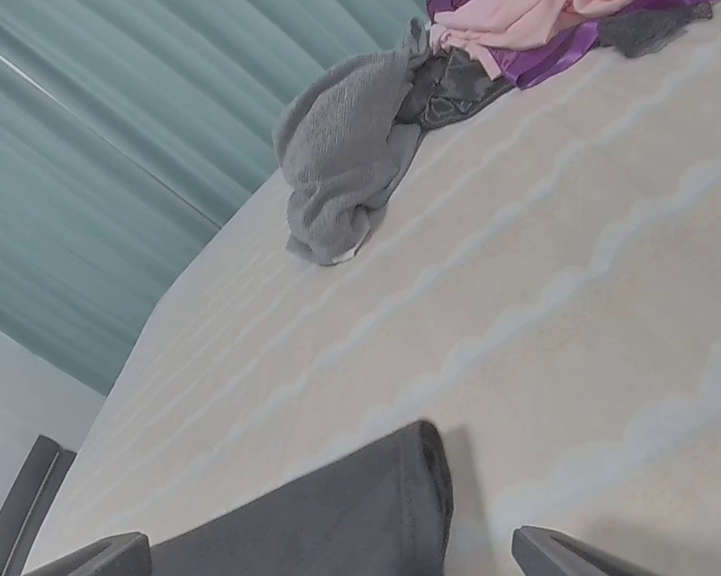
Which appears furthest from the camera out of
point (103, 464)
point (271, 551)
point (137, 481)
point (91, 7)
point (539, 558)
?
point (91, 7)

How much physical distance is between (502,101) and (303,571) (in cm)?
37.8

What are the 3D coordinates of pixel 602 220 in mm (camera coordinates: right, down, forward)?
(113, -34, 174)

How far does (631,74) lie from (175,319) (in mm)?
920

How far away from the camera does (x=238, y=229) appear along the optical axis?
105.9cm

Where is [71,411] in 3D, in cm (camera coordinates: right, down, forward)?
(-186.1, 75.9, 209.7)

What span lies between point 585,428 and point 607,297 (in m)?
0.06

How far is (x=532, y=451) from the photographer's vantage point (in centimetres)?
12.9

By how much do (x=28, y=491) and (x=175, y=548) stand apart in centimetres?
243.6

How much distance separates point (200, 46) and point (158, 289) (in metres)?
1.18

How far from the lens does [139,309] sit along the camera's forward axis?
1975 mm

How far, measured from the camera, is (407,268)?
27.2 cm

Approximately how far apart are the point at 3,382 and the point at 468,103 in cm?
279.3

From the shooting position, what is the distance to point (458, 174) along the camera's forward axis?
1.003 feet

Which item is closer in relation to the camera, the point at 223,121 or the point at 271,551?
the point at 271,551

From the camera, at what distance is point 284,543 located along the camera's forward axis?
0.526 ft

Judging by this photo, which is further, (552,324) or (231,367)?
(231,367)

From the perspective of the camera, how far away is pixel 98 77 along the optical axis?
4.266 ft

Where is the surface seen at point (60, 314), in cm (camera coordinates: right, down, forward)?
(-175.5, 11.3, 196.1)

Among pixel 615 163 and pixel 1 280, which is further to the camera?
pixel 1 280

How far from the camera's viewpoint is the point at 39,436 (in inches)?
73.30

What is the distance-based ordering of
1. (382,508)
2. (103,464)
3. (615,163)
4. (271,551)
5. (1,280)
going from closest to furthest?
(382,508) → (271,551) → (615,163) → (103,464) → (1,280)

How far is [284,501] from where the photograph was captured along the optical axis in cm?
18.1
